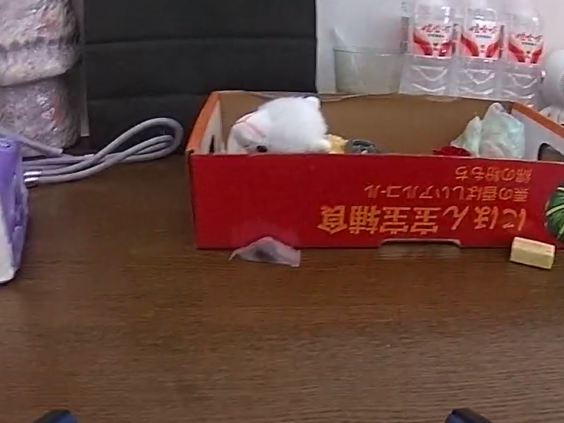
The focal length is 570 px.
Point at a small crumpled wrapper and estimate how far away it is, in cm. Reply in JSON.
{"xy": [264, 250], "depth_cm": 38.3}
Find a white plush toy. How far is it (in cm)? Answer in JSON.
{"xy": [283, 124], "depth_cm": 35.8}
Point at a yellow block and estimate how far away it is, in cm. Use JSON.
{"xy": [532, 250], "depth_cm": 37.1}
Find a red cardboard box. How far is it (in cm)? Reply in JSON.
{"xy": [407, 213], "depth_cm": 38.3}
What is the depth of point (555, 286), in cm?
34.8
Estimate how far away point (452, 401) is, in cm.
25.5
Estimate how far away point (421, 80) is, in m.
0.638
